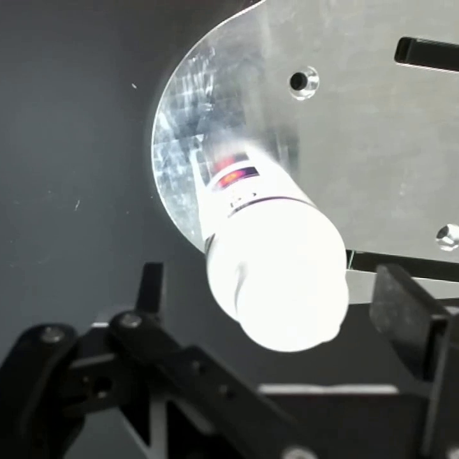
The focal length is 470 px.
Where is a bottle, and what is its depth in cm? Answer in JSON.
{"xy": [281, 268], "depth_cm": 16.5}
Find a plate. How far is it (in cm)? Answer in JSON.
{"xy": [382, 159], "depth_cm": 24.6}
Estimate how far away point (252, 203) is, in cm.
18.5
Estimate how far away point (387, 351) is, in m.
0.309
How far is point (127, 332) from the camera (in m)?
0.115
